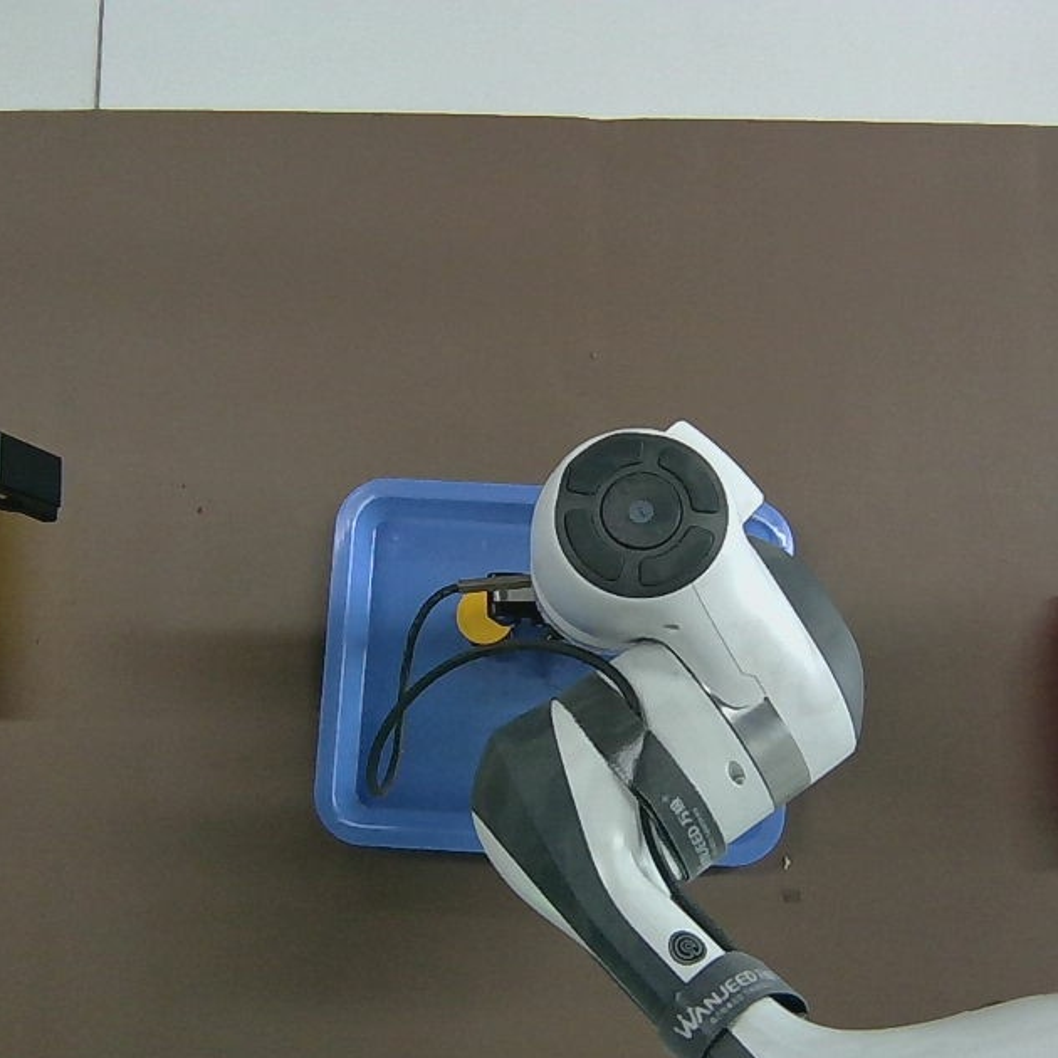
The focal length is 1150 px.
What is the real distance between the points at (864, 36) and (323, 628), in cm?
62.9
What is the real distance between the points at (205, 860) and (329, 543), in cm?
24.9
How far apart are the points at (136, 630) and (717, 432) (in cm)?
46.0
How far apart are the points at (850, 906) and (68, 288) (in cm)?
75.0
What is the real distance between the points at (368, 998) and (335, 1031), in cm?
3.3
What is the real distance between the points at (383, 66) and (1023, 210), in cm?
51.3
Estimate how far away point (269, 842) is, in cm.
84.2
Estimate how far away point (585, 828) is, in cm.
46.3
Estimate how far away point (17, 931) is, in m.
0.820
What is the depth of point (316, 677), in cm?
84.7
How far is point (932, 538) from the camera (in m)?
0.863
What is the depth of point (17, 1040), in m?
0.814
